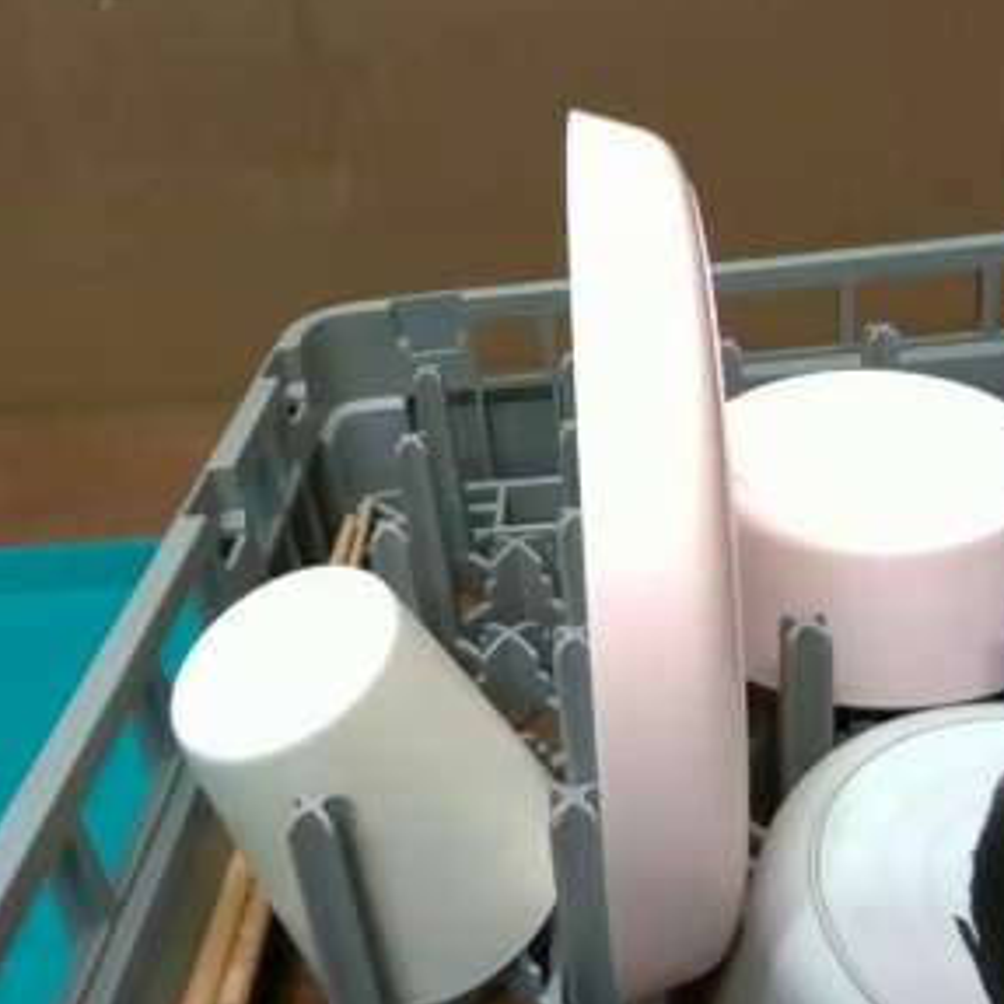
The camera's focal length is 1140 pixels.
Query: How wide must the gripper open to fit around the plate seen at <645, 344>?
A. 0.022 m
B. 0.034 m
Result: A.
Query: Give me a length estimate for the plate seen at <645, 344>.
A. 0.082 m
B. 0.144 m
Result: B.
